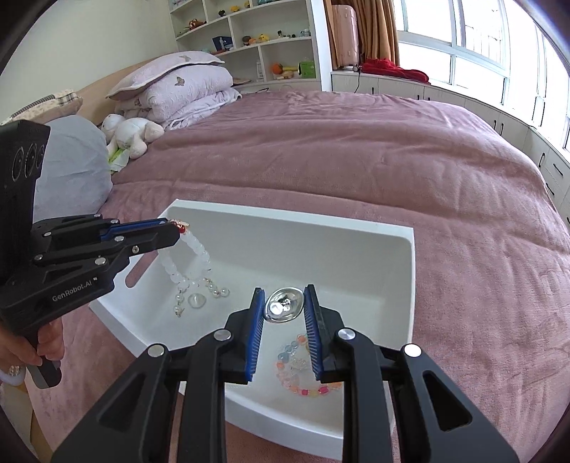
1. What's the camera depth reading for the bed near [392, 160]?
14.9 inches
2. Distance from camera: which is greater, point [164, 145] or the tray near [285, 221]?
Point [164, 145]
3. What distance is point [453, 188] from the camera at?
12.3 inches
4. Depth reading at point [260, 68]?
47.7 inches
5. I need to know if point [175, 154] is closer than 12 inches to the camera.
No
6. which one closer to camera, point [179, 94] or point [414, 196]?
Point [414, 196]
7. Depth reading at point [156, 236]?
5.4 inches
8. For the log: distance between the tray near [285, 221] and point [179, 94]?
40.0 inches
